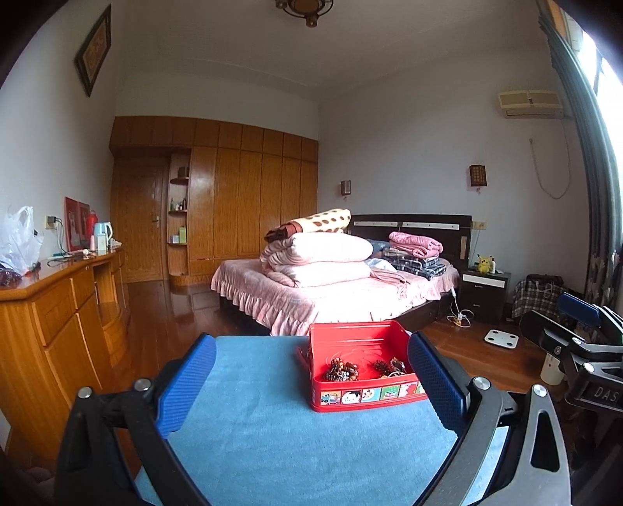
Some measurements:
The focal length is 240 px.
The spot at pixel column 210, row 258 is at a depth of 329 cm.
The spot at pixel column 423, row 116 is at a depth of 243 cm.
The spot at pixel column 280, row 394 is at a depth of 39 cm.
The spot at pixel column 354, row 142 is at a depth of 341 cm.
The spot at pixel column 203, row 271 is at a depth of 325 cm.
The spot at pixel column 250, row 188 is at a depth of 350 cm.
